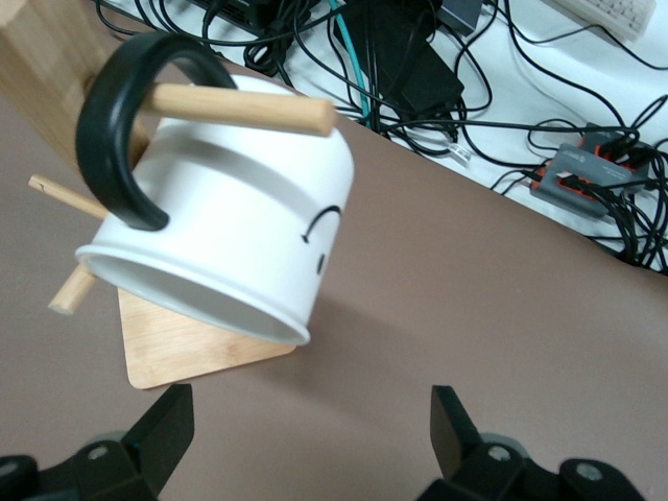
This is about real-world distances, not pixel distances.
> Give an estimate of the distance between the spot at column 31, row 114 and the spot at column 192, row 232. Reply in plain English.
About 6.3 cm.
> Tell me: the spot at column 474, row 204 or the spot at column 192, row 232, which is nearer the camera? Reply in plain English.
Pretty sure it's the spot at column 192, row 232.
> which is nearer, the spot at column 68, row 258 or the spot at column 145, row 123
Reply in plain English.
That would be the spot at column 145, row 123.
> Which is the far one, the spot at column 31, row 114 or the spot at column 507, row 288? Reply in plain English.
My answer is the spot at column 507, row 288.
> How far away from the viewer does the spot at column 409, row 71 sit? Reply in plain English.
50.4 cm from the camera.
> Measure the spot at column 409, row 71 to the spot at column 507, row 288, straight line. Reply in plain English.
approx 29.1 cm
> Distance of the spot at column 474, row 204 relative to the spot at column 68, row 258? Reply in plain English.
Just about 45.1 cm.
